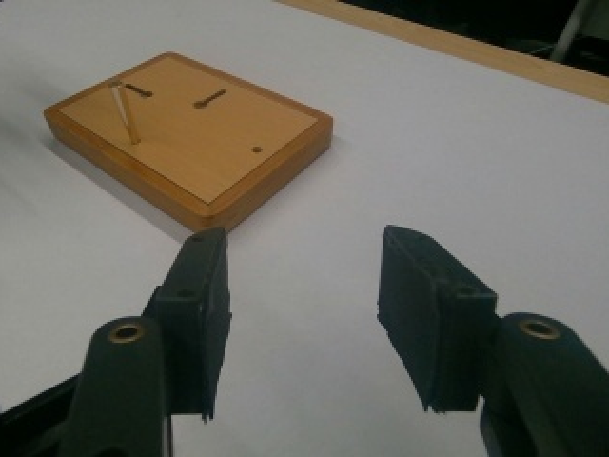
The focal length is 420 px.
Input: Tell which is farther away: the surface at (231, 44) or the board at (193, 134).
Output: The surface at (231, 44).
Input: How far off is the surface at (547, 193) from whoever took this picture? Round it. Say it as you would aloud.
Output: Twenty-eight centimetres.
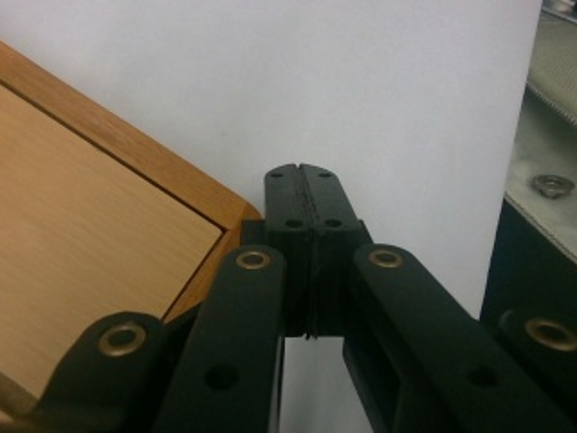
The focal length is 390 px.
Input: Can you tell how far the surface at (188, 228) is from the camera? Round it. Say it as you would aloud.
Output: Ten centimetres.
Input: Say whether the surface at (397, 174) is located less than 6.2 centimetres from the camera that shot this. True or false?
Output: False.
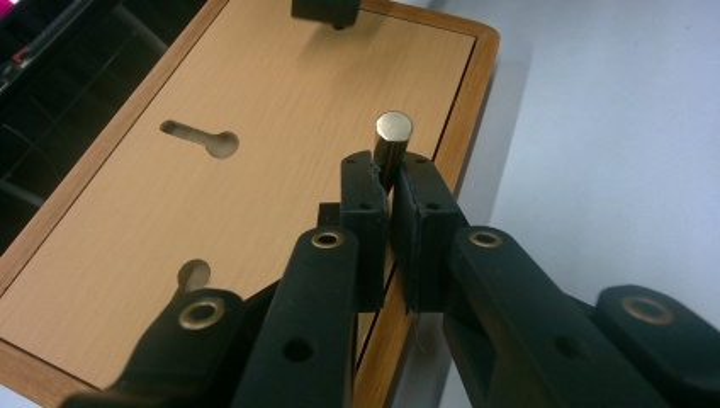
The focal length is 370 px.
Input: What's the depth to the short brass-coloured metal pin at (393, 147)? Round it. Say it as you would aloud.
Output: Nine centimetres.
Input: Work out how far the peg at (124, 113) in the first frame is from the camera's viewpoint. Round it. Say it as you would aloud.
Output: Twenty-five centimetres.
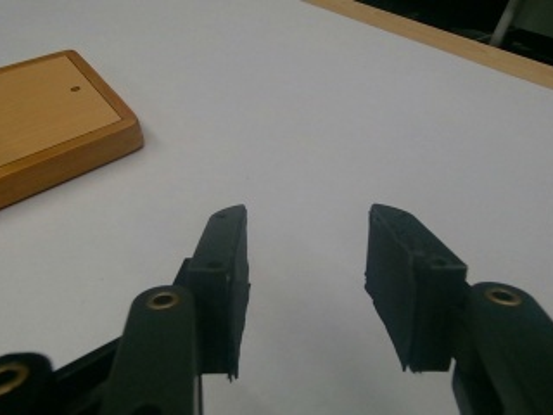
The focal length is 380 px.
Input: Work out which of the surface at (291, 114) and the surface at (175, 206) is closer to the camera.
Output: The surface at (175, 206).
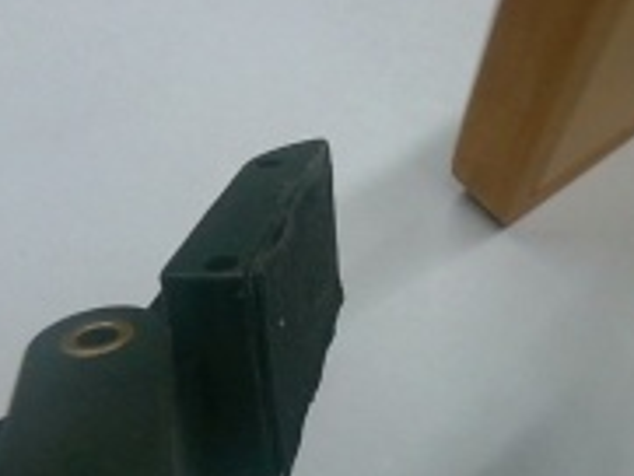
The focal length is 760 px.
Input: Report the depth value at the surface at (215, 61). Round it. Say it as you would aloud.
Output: Twenty-three centimetres.
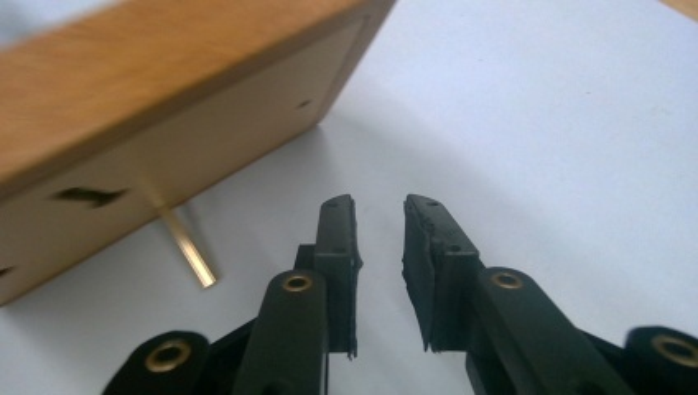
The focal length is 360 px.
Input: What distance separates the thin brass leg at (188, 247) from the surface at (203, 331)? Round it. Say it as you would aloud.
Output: Four centimetres.
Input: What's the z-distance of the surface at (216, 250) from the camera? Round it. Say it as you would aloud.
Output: Seventeen centimetres.
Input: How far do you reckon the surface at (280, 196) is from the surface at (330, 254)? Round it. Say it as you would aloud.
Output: Eleven centimetres.
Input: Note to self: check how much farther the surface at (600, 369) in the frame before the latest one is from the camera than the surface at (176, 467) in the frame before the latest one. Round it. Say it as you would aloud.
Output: Eight centimetres.
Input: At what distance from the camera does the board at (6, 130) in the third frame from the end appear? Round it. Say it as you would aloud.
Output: Twenty-two centimetres.
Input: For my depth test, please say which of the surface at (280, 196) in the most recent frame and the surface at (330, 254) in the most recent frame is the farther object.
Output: The surface at (280, 196) in the most recent frame.
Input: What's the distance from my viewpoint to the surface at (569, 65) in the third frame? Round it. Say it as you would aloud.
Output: Fourteen centimetres.
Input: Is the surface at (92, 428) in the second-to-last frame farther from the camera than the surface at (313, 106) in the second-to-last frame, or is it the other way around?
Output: The surface at (313, 106) in the second-to-last frame.
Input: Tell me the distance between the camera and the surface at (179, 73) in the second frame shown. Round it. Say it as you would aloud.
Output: Thirteen centimetres.
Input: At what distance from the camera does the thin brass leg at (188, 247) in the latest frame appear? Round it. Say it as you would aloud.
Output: Sixteen centimetres.
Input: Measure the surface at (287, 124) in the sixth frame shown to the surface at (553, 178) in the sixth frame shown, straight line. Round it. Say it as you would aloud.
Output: Fourteen centimetres.
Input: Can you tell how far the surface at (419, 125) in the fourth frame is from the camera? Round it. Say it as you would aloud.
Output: Twenty-nine centimetres.
